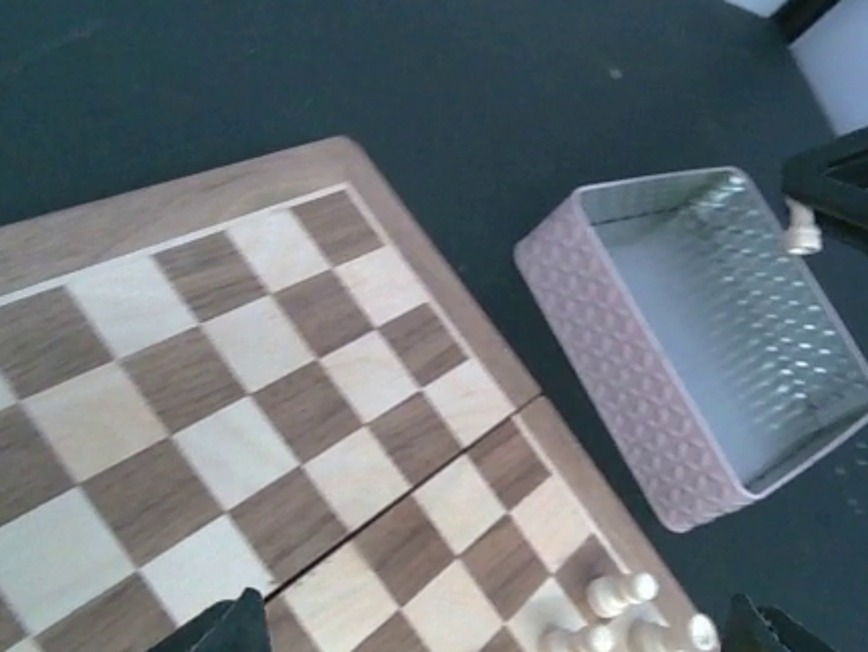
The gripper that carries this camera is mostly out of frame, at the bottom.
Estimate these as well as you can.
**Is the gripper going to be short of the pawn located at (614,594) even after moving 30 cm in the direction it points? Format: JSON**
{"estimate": false}

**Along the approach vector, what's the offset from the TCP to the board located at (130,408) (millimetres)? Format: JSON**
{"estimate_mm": 141}

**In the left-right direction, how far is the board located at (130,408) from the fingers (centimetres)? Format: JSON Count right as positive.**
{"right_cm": -11.5}

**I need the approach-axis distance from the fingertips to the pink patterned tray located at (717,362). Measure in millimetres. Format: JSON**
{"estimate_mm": 355}

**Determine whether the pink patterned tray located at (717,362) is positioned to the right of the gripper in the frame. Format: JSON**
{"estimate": true}

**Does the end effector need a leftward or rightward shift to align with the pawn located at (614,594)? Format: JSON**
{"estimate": "right"}

